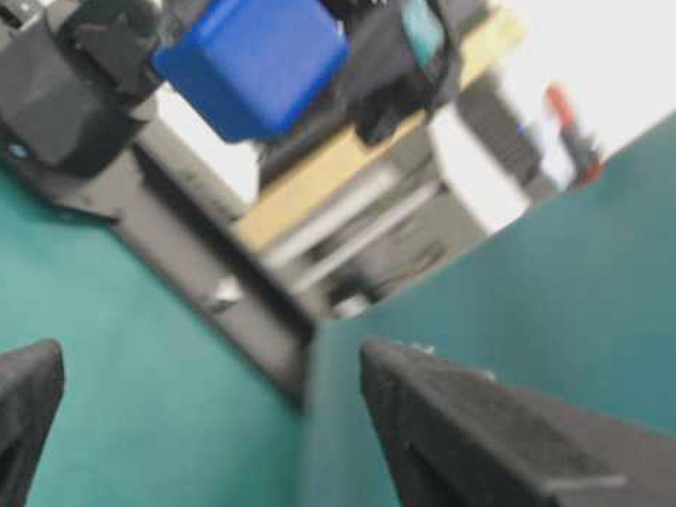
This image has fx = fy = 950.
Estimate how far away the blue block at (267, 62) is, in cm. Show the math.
True size ≈ 4.1 cm
Edges: (210, 6), (309, 104)
Size in pixels = sqrt((309 - 210)^2 + (104 - 6)^2) = 139 px
Distance = focal length * true size / size in pixels = 950 * 4.1 / 139 = 28.0 cm
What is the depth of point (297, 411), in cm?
87.0
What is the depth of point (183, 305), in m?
0.802
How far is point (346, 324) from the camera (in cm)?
90.6
